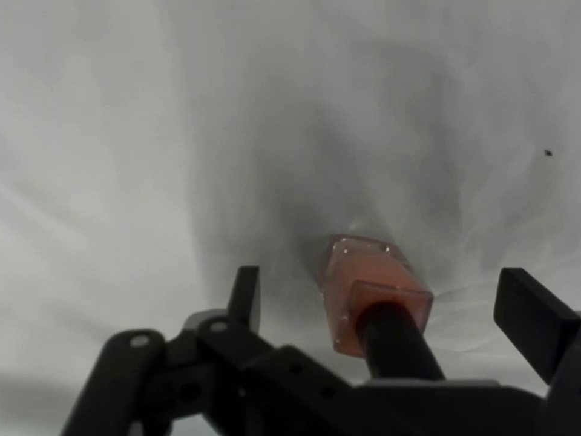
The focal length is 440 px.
### I need to know if the pink-orange nail polish bottle near (378,293) is closer than 6 cm to the camera.
No.

### Check if the surface at (278,106) is closer to camera than the surface at (526,383).
Yes.

### Estimate the real-world distance between the pink-orange nail polish bottle near (378,293) and the surface at (448,286). Use cm. Leave out the unit.
5.9

### Looking at this photo, what's the depth of the surface at (509,22) in cm? Leave out the unit.
15.6

### Ranking the surface at (359,271) and the surface at (306,346) by distance from the camera, which comes out farther?
surface at (306,346)

